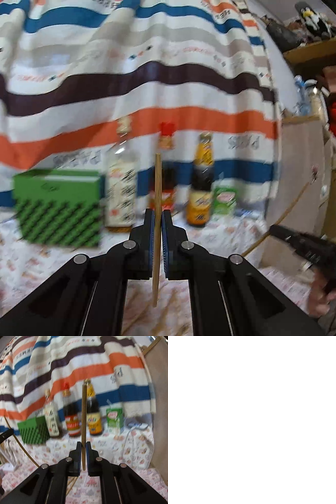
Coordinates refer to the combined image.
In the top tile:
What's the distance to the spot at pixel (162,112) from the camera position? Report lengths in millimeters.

389 mm

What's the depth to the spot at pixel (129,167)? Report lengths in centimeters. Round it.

32 cm

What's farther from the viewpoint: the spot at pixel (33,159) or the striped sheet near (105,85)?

the striped sheet near (105,85)

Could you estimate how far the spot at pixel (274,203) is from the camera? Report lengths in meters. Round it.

0.44 m

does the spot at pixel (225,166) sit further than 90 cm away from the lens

no

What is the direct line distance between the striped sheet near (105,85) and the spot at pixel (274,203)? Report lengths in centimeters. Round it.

61 cm

